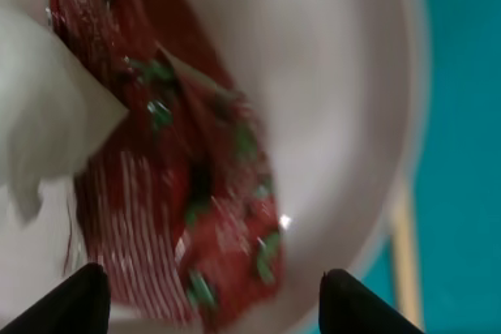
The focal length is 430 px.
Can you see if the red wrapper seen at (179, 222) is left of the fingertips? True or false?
true
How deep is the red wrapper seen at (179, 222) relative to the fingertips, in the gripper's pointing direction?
2.7 centimetres
